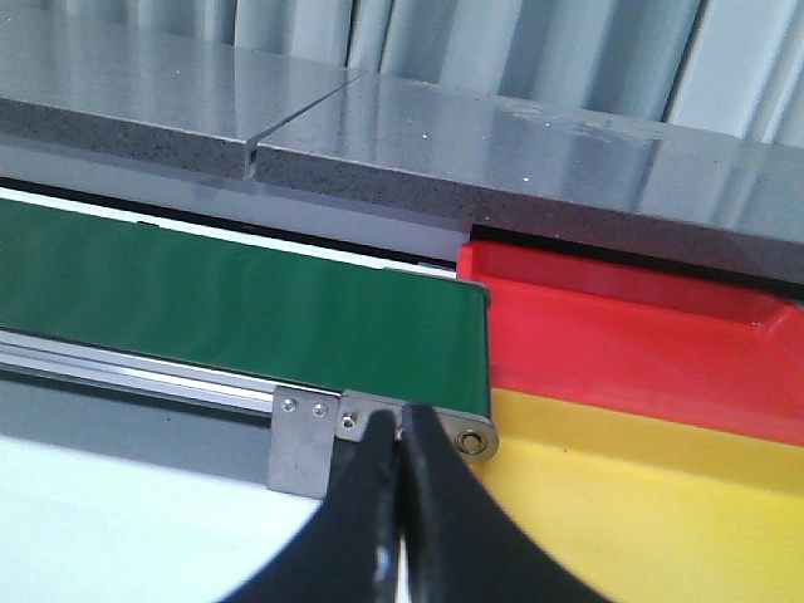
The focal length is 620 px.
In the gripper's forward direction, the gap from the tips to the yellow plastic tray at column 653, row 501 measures 8.0 inches.
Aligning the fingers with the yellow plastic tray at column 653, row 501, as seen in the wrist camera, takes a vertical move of 7.0 inches down.
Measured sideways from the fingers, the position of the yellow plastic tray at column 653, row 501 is 5.8 inches right.
